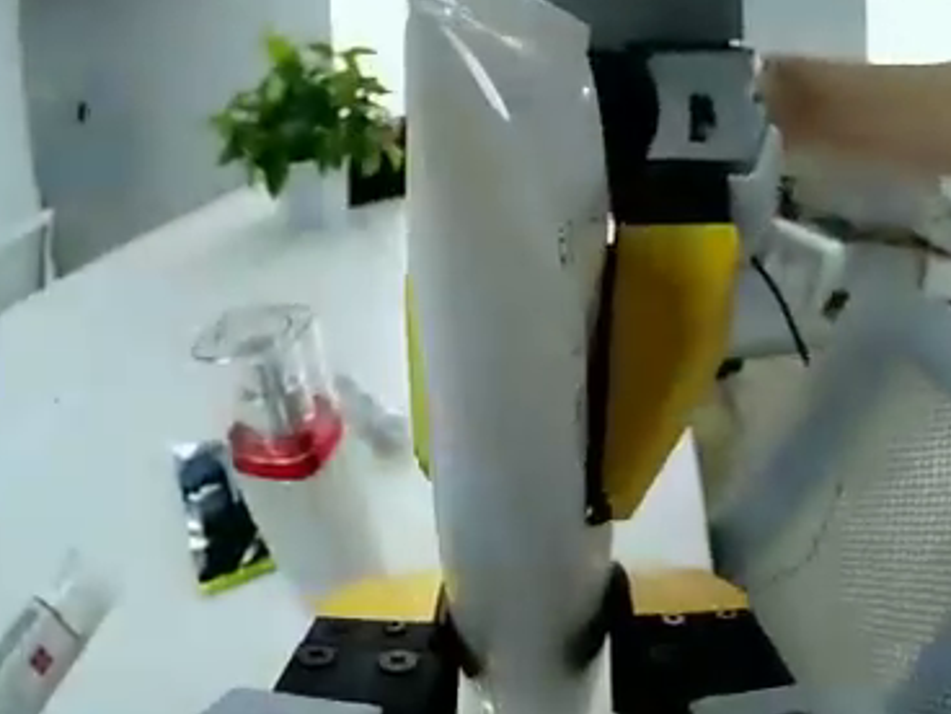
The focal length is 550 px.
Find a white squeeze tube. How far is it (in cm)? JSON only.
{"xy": [507, 192], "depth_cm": 5.7}
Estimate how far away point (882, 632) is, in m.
0.180
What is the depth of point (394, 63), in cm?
209.5
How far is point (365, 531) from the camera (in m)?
0.200
